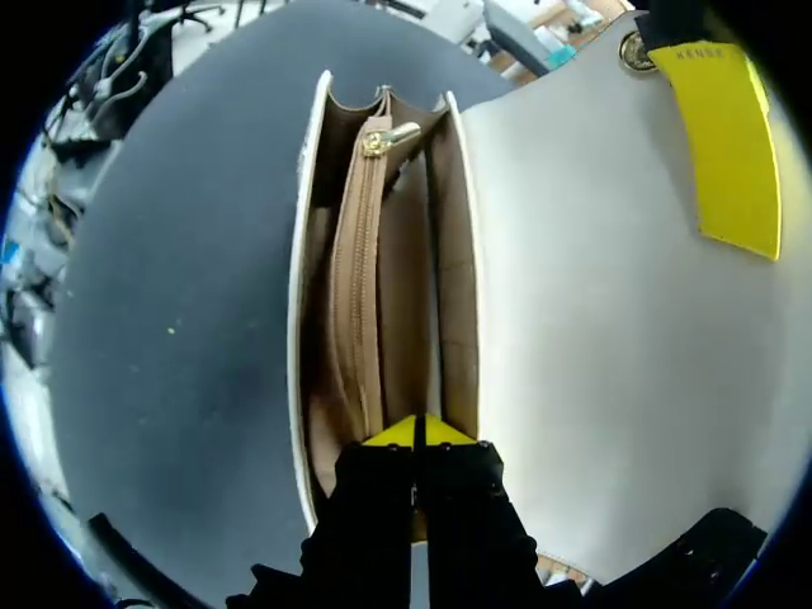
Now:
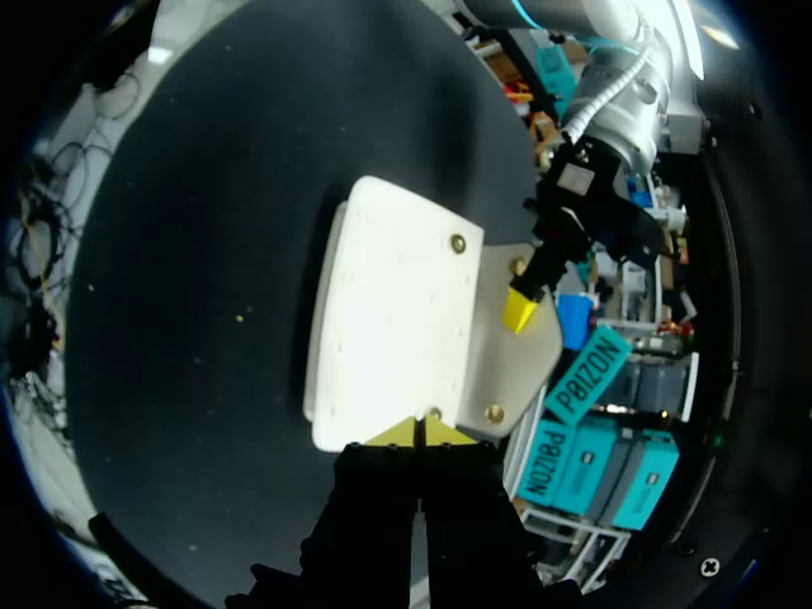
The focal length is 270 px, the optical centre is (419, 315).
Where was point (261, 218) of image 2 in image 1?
[199, 229]
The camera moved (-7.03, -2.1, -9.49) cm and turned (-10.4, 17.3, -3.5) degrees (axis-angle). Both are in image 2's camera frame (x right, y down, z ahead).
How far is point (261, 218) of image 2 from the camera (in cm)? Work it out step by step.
Same point in image 1: (199, 229)
Lens distortion: too large to triangulate
Depth by eye: about 16.7 cm
